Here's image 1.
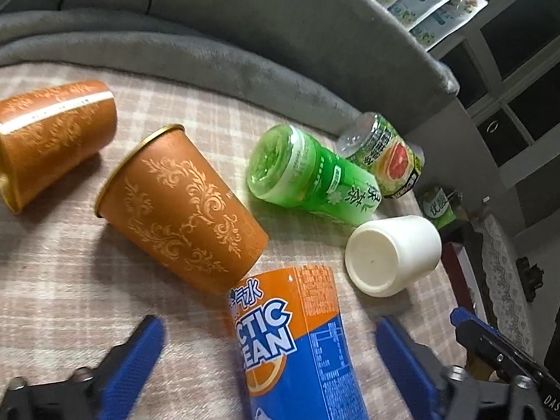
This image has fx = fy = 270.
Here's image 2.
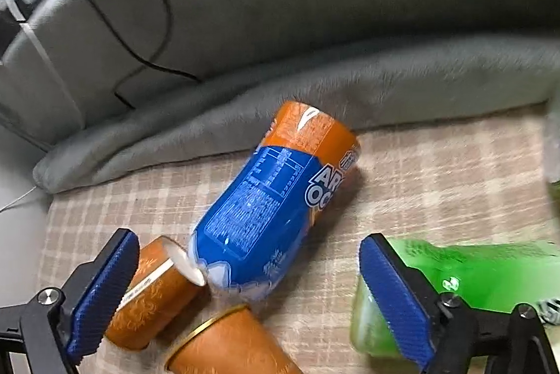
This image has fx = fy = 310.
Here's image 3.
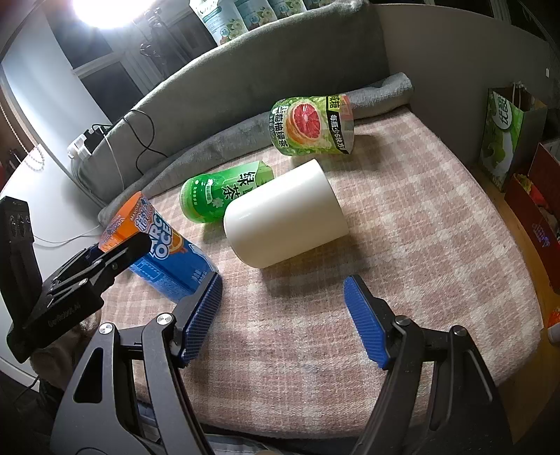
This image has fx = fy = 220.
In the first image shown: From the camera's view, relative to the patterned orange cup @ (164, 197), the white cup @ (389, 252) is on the right.
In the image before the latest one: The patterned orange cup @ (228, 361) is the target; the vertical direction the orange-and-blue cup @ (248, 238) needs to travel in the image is down.
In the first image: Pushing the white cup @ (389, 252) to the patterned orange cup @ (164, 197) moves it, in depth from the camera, closer
